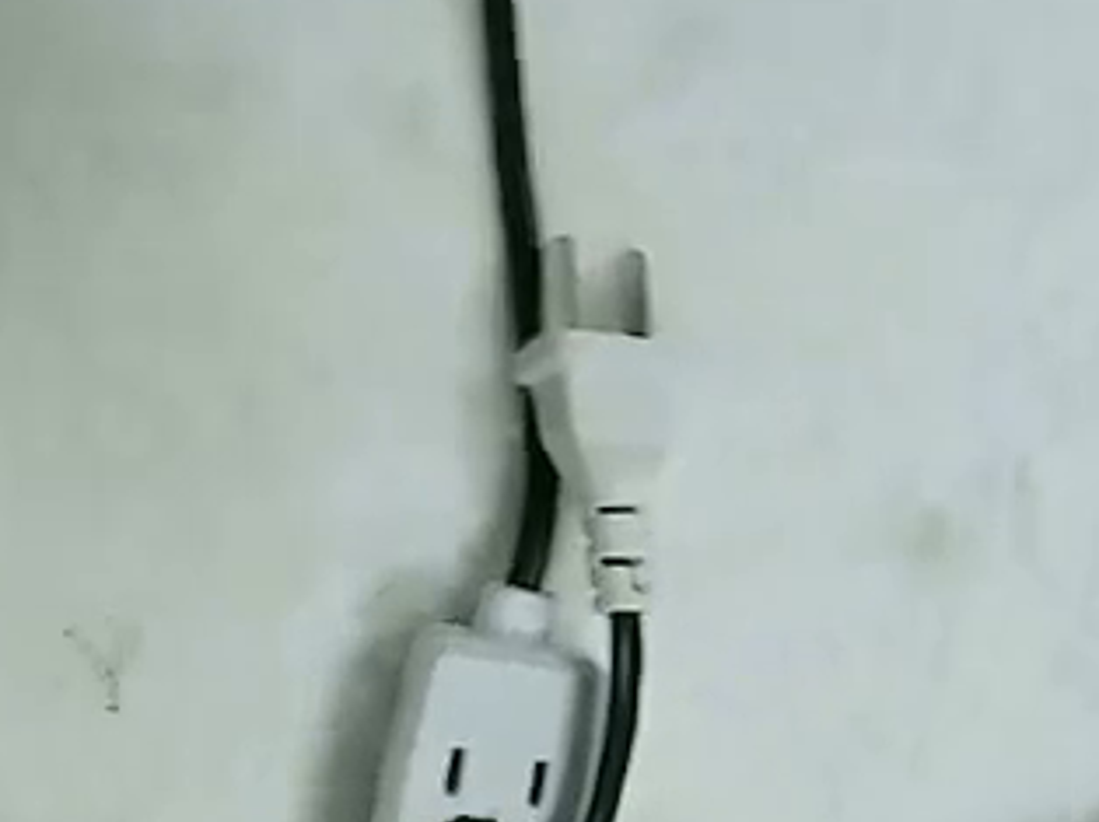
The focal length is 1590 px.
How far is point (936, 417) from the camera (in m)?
0.252
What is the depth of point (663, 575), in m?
0.251
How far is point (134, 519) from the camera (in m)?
0.240
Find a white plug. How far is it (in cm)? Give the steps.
Pixel: (491, 711)
Opposite edges: (396, 712), (581, 747)
Apparent span = sqrt((581 - 396)**2 + (747 - 712)**2) = 188 px
Physical span ~ 2.8 cm
Distance from the camera = focal length * physical span / apparent span = 1590 * 2.8 / 188 = 23.7 cm
